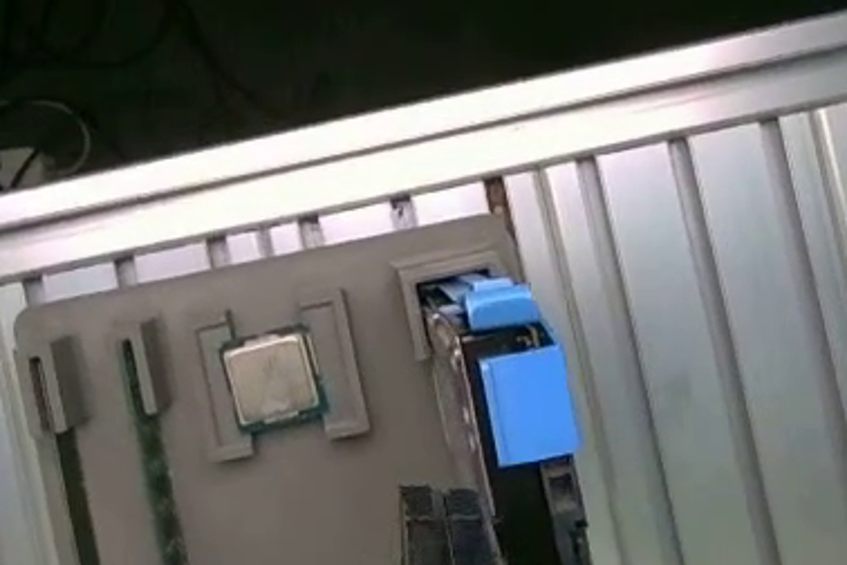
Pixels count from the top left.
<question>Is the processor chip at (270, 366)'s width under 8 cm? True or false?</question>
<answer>true</answer>
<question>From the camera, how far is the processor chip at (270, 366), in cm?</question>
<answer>It's about 35.1 cm away.</answer>
